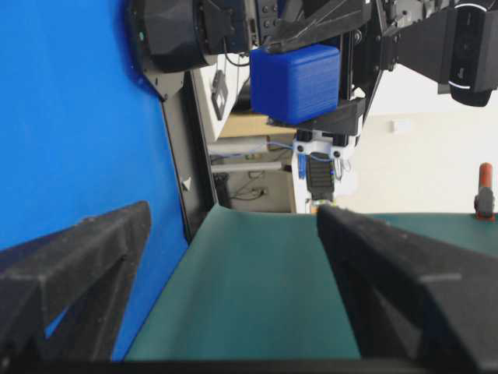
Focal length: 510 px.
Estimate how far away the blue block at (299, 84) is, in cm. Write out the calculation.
Physical span ≈ 5.3 cm
Opposite edges: (251, 86), (339, 84)
Span in the image = √((339 − 251)² + (86 − 84)²) = 88 px
Distance from the camera = focal length × physical span ÷ span in the image = 510 × 5.3 ÷ 88 = 30.7 cm
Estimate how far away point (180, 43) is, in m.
0.690
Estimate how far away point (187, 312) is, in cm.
72.0
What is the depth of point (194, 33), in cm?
68.2
